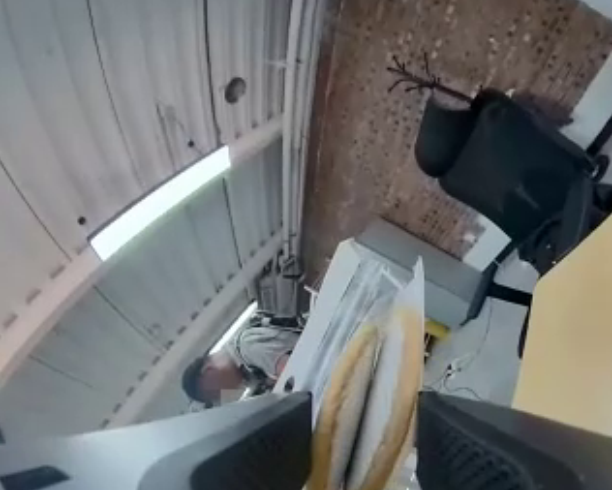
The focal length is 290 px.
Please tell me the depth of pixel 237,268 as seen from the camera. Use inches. 160.7 inches
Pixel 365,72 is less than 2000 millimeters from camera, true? No
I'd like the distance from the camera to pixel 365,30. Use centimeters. 210.4 centimeters
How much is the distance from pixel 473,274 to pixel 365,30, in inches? 104.4 inches
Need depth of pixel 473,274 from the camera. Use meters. 2.877 meters
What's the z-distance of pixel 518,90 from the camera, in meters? 1.665 meters
